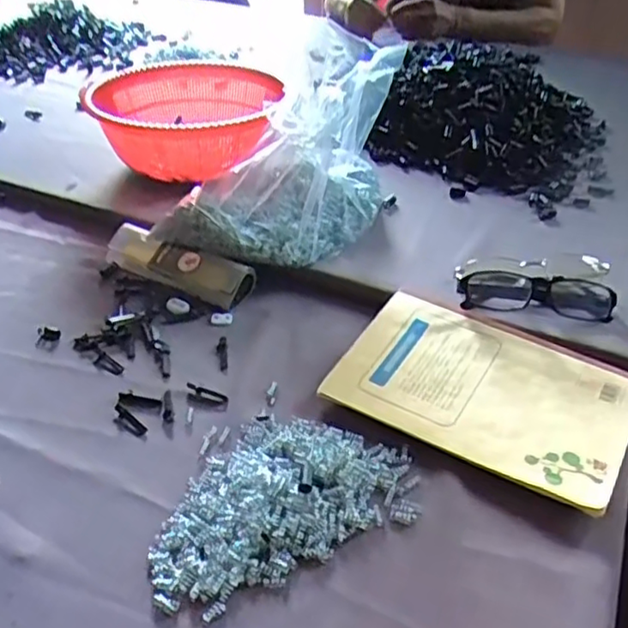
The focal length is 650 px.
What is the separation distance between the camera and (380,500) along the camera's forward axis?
42.3 centimetres

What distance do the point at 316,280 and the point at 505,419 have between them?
0.226 meters

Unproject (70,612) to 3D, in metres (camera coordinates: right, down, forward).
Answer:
(-0.136, 0.167, 0.365)

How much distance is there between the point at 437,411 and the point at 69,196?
0.502m

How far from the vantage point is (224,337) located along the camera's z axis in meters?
0.560

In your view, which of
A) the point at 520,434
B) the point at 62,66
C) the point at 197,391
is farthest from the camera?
the point at 62,66

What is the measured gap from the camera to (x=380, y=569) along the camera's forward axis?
38.4 centimetres

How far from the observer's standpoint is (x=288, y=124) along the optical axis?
0.623 metres

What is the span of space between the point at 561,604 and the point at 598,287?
28.6cm

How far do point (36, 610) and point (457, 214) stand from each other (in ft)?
1.828

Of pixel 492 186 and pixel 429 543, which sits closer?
pixel 429 543

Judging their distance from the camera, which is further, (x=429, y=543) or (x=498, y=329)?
(x=498, y=329)

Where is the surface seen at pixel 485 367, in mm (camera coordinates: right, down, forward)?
(133, 42, 506)

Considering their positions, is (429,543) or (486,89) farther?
(486,89)

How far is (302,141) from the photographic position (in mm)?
613

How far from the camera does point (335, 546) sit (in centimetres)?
39.6

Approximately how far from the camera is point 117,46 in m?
1.269

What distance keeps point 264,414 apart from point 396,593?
16.4cm

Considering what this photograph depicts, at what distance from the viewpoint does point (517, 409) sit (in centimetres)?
47.5

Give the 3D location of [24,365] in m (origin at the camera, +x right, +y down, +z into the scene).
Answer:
(-0.240, 0.043, 0.539)

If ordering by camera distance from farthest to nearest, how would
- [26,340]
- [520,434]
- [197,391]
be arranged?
[26,340] > [197,391] > [520,434]

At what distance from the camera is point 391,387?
495 millimetres

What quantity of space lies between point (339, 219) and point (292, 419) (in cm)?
24.9
